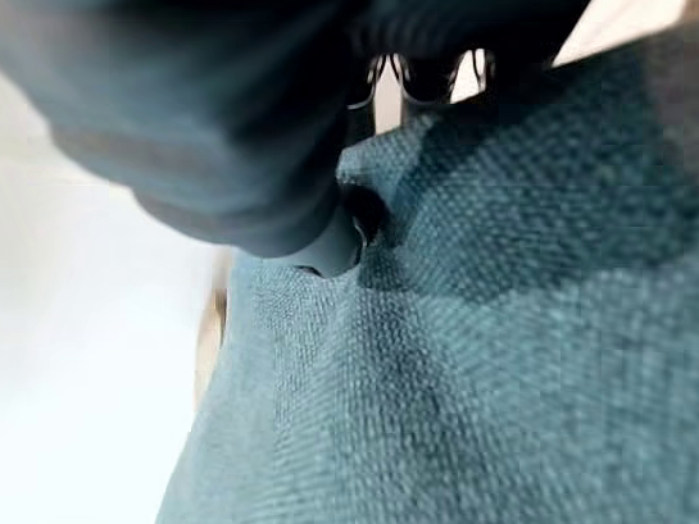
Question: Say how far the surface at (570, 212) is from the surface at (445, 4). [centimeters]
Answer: Just about 4.2 centimeters.

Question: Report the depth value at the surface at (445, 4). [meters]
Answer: I'd say 0.064 meters.

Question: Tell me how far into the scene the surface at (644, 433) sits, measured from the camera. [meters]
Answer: Estimated at 0.062 meters.

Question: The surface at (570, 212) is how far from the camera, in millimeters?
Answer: It's 77 millimeters away.

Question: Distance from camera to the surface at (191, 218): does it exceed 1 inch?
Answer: Yes

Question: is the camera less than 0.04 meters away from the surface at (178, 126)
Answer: No

